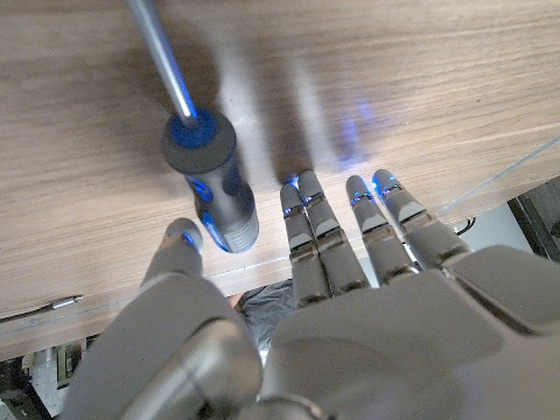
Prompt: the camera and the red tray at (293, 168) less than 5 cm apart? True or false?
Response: I can't answer that: there isn't a red tray in the photo.

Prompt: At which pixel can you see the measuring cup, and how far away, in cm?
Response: This photo doesn't show any measuring cup.

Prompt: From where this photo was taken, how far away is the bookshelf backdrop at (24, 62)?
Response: I can't tell, because I don't see any bookshelf backdrop.

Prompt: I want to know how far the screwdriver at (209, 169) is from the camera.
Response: 9.8 cm

